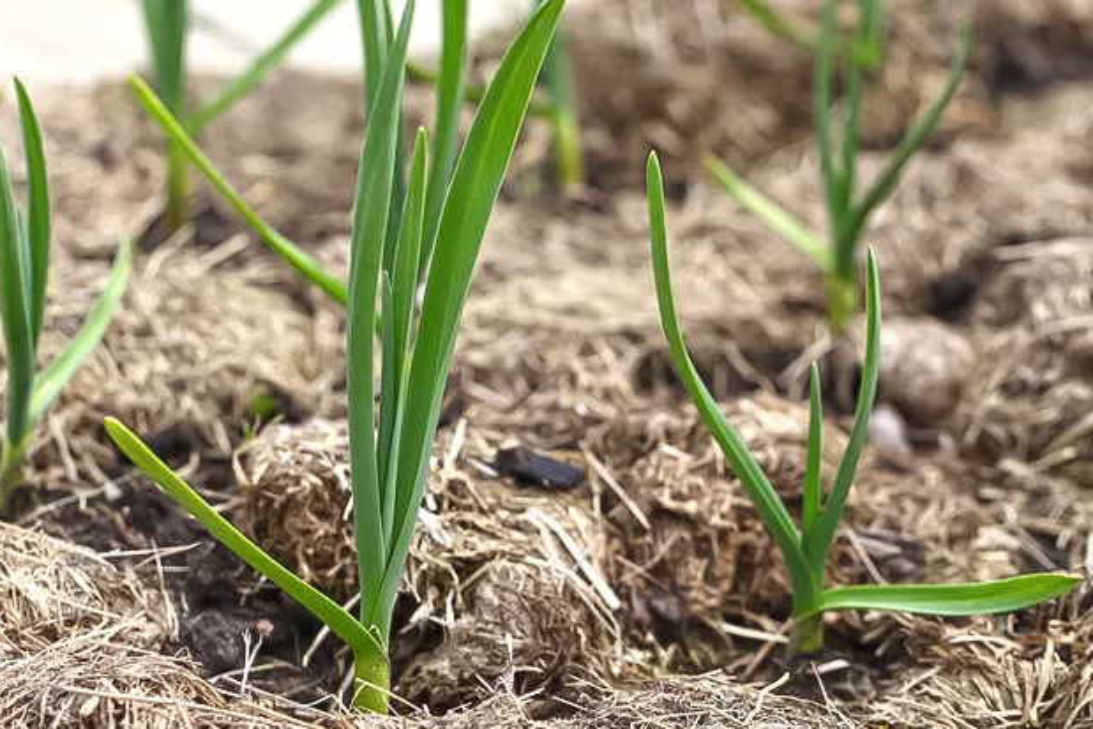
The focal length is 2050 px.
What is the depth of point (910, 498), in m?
0.81
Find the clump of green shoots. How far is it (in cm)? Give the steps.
Pixel: (827, 511)
Endpoints: (647, 168), (929, 613)
Size in pixels = sqrt((929 - 647)^2 + (613 - 168)^2) = 527 px
Real size ≈ 17.2 cm
Distance from the camera = focal length * real size / size in pixels = 2050 * 17.2 / 527 = 66.9 cm
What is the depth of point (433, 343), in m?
0.62
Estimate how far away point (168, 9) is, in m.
0.88
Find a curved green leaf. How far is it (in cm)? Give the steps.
Pixel: (714, 413)
Endpoints: (647, 163), (806, 608)
Size in pixels = sqrt((806 - 647)^2 + (608 - 163)^2) = 473 px
Real size ≈ 15.3 cm
Distance from the camera = focal length * real size / size in pixels = 2050 * 15.3 / 473 = 66.3 cm
